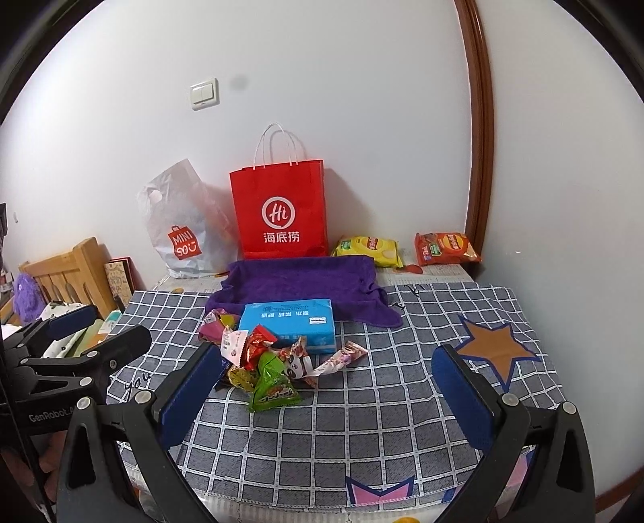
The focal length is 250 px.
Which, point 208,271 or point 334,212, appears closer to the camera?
point 208,271

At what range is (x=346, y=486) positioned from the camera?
20.3 cm

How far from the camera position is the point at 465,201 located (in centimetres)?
67.8

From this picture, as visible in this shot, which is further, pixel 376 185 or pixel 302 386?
pixel 376 185

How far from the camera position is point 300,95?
1.758 feet

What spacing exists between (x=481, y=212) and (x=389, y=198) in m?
0.30

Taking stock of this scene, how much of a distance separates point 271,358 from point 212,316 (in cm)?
15.0

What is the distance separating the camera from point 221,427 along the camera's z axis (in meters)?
0.27

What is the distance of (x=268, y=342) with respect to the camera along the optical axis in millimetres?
325

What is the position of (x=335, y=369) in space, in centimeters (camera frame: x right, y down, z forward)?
(1.2, 13.5, 33.2)

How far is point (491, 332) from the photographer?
39.0cm

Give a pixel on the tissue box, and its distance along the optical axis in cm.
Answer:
(290, 322), 38.1 cm

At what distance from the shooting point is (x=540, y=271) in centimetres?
41.3

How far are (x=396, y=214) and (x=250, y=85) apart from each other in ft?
1.87

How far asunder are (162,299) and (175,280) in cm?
12.5

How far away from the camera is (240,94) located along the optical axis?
52.3 cm

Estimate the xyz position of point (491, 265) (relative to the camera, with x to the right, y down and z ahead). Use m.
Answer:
(0.499, -0.025, 0.637)
